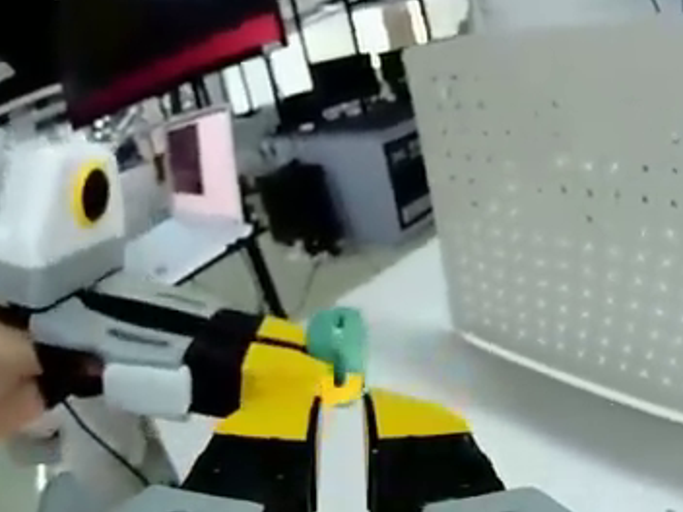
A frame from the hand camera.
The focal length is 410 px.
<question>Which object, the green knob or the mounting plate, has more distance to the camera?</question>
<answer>the mounting plate</answer>
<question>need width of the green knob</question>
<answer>2.4 centimeters</answer>
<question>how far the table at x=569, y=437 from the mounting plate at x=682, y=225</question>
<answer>23.3 centimeters</answer>
